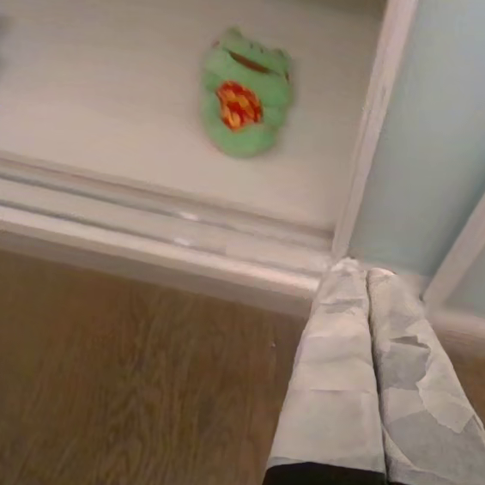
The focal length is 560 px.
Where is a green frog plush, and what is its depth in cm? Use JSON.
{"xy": [245, 69], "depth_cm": 74.8}
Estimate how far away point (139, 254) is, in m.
0.72
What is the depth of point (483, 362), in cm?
78.5
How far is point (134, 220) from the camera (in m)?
0.73
